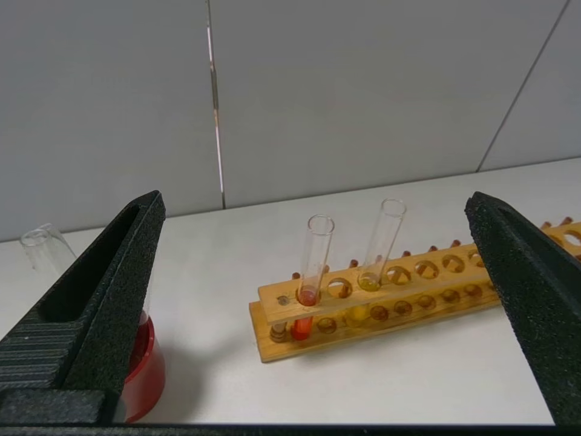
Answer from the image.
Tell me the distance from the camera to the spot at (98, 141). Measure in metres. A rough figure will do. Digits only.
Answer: 0.41
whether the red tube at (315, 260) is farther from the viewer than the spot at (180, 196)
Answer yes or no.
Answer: No
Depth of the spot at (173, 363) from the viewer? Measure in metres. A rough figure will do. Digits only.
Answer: 0.39
